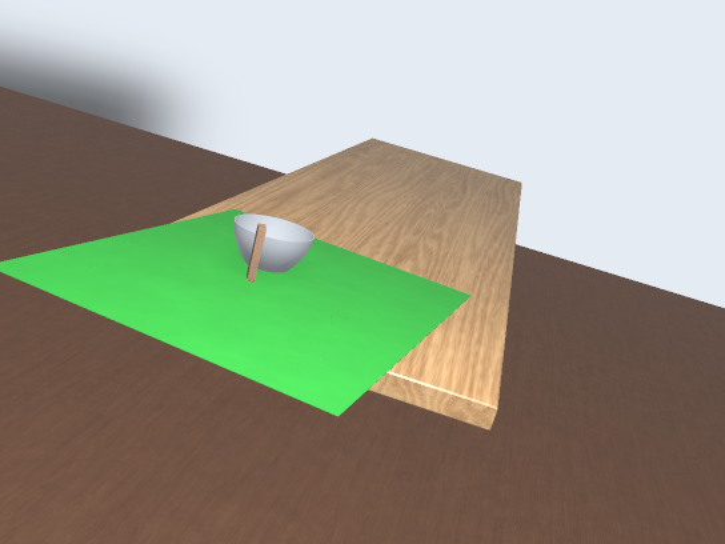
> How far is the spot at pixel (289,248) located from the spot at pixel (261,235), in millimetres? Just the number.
58
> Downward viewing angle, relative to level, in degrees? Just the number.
16
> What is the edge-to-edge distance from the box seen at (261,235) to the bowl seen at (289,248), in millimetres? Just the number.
9
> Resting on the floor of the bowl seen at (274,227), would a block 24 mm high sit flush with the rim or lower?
Yes
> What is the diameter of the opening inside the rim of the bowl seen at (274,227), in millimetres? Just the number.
108
